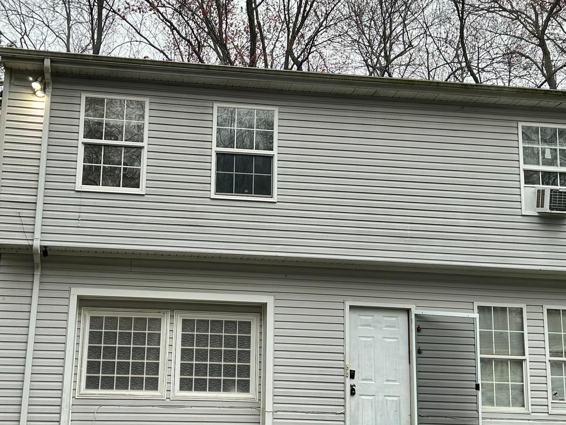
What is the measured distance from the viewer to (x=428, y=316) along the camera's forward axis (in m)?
12.3

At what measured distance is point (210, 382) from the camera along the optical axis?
1147 centimetres

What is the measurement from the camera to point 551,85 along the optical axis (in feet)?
76.8

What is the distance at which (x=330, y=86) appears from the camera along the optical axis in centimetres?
1214

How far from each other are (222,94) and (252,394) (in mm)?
4523

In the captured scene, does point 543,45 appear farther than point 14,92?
Yes

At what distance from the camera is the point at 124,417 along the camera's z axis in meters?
11.0

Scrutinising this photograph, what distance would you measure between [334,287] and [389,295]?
86 cm

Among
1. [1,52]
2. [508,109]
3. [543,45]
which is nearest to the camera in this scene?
[1,52]

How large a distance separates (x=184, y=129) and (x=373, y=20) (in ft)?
47.1

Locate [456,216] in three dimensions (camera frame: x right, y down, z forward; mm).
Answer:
(2665, 57, 12254)

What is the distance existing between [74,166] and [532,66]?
1672cm

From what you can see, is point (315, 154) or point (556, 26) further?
point (556, 26)

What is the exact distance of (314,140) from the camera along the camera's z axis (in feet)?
39.6

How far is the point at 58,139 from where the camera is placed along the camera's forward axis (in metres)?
11.2

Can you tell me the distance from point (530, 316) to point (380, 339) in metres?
2.49

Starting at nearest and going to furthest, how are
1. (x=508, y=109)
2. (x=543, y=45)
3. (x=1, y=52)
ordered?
1. (x=1, y=52)
2. (x=508, y=109)
3. (x=543, y=45)

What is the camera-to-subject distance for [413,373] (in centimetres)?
1192

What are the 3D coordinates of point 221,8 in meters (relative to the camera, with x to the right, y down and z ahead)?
(-1.76, -5.77, 21.95)

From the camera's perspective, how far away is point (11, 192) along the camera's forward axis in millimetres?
10857

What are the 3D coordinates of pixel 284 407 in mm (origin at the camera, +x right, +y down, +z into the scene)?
(14, 2825, 11395)

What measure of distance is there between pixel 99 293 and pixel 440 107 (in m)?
6.08

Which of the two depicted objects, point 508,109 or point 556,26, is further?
point 556,26
